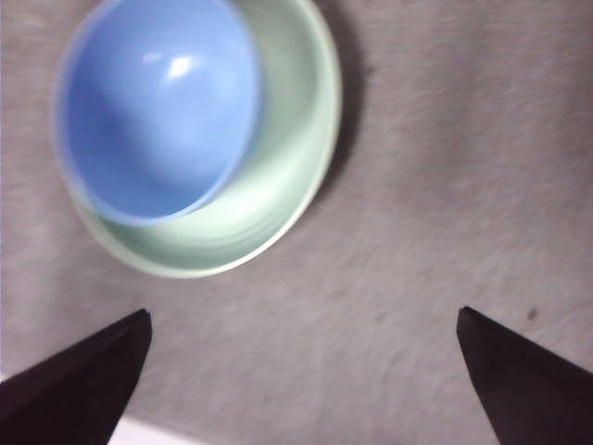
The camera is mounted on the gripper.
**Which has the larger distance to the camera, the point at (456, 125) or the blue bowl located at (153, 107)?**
The blue bowl located at (153, 107)

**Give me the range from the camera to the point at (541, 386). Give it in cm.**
8.5 centimeters

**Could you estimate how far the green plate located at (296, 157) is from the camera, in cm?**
26.3 centimeters

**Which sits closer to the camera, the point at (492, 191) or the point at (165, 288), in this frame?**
The point at (492, 191)

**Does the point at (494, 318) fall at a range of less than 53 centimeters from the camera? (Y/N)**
Y

